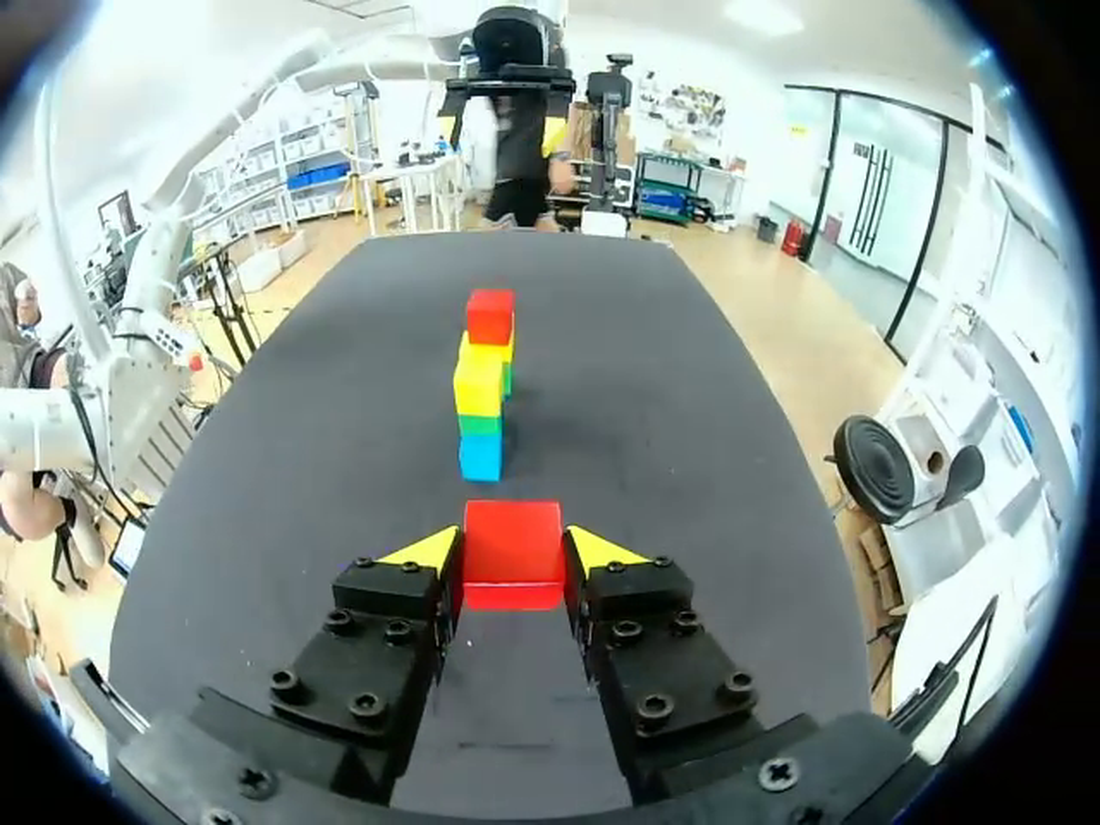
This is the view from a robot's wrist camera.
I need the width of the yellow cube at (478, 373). around 3.2 cm
